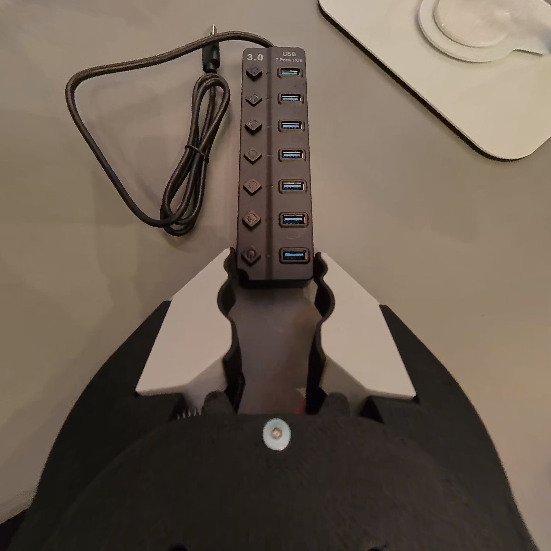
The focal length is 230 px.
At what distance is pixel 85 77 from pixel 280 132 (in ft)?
0.447

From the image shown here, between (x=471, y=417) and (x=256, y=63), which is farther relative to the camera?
(x=256, y=63)

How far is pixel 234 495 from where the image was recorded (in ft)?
0.136

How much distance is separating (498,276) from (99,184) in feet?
0.924

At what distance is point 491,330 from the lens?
148 mm

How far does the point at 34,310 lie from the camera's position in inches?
5.59

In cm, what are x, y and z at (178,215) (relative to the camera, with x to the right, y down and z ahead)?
(-5.8, -3.6, 13.9)

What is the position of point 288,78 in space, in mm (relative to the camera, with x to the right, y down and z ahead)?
(9, -137, 161)

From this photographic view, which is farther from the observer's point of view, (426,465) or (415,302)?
(415,302)

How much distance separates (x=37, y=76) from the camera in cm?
18.0

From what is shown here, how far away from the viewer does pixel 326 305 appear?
0.099 m

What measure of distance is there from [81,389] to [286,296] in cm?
13.1

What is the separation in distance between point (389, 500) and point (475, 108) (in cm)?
25.7

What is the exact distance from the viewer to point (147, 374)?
0.215ft

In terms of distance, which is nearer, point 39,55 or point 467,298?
point 467,298

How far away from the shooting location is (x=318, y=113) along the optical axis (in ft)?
0.593

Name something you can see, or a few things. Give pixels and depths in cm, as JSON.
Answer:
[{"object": "black hub", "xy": [275, 166], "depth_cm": 14.6}]

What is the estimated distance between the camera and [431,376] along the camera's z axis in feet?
0.216
